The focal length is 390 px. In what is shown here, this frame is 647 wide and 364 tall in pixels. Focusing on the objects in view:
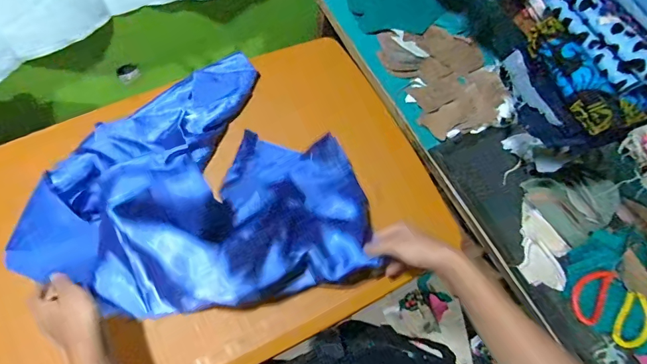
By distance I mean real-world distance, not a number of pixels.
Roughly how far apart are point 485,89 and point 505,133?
0.100m

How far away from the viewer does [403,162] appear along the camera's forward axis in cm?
78.3

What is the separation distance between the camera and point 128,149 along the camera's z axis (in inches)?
24.79

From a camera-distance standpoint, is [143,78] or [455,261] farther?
[143,78]

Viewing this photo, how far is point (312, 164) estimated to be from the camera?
0.621m

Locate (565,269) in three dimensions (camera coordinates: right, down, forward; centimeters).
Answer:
(42.3, 15.3, 73.8)

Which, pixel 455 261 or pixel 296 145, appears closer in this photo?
pixel 455 261

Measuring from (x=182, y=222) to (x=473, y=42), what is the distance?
2.533ft

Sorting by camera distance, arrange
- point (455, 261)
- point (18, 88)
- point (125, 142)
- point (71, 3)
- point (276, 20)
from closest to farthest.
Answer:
1. point (455, 261)
2. point (125, 142)
3. point (71, 3)
4. point (18, 88)
5. point (276, 20)

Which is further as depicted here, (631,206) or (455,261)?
(631,206)

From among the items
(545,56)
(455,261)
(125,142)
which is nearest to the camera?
(455,261)

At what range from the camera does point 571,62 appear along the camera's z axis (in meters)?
0.533

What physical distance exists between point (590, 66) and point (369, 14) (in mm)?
523

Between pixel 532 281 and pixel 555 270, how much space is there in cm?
4.6

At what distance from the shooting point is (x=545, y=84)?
57.1cm

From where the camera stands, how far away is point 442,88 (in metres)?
0.865

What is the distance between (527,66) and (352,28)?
0.446 metres

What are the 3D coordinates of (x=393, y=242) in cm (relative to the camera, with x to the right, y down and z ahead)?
(8.8, 7.8, 52.1)

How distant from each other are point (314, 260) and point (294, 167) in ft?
0.502

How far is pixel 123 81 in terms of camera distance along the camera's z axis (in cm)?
98.4

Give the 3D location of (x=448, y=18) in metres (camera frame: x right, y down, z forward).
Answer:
(0.283, -0.373, 0.914)

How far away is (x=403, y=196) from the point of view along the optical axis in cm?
79.5

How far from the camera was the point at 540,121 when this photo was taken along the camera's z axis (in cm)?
59.4
